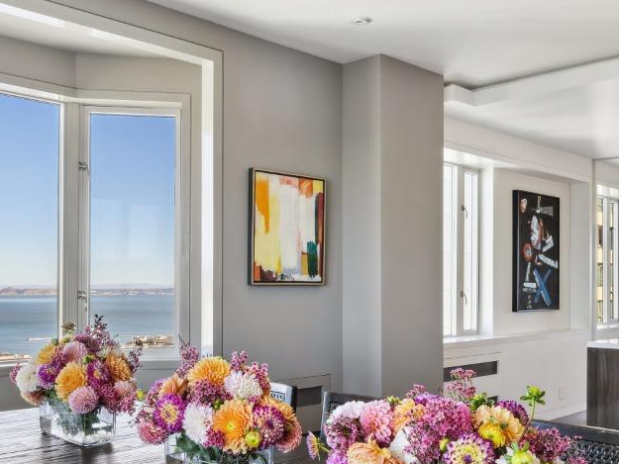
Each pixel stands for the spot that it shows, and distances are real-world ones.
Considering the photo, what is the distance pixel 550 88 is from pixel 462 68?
1.91 ft

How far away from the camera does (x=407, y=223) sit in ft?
15.0

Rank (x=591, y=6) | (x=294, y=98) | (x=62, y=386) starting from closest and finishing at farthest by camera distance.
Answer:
1. (x=62, y=386)
2. (x=591, y=6)
3. (x=294, y=98)

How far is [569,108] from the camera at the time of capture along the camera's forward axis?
5.33 metres

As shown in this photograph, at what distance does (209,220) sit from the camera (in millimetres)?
3966

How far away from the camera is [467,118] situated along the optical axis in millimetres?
5803

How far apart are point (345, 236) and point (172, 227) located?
101 cm

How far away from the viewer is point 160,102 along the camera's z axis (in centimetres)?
446

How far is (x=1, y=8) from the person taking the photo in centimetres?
332

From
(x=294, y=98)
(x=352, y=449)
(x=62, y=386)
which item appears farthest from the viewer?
(x=294, y=98)

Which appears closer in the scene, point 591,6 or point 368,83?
point 591,6

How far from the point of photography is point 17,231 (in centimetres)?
419

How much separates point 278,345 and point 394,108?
157 centimetres

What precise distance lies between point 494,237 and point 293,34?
10.3 feet

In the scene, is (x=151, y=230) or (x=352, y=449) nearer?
(x=352, y=449)

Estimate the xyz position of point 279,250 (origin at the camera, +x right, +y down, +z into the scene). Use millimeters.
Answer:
(-162, 115, 4235)

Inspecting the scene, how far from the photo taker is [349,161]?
4571mm

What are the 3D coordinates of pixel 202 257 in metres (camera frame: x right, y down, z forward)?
(-0.56, 0.15, 4.03)

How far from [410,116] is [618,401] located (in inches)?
80.9

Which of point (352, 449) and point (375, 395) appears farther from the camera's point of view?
point (375, 395)

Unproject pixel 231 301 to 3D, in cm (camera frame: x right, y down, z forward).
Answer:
(-41, 38, 401)

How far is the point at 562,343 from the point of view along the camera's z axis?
7.13m

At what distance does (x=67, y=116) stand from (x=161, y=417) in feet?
9.69
